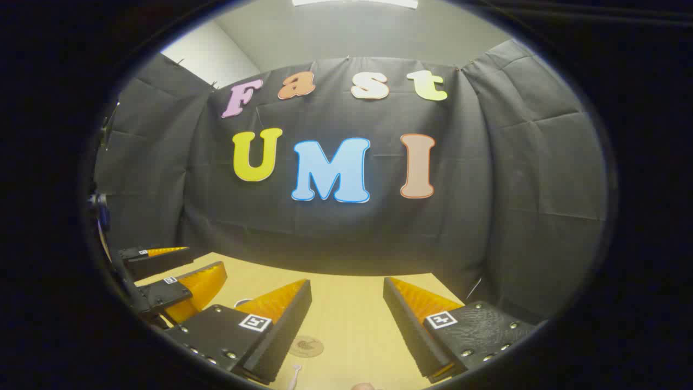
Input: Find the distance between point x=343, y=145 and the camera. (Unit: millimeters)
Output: It's roughly 725 millimeters from the lens.
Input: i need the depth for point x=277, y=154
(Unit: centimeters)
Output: The camera is 80 centimeters from point x=277, y=154.
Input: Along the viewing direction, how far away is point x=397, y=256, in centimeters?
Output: Approximately 71 centimeters.
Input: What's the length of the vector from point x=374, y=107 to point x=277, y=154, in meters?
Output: 0.54 meters or so.
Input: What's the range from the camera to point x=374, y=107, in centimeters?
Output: It's 72 centimeters away.
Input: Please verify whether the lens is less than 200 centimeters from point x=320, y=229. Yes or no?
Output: yes
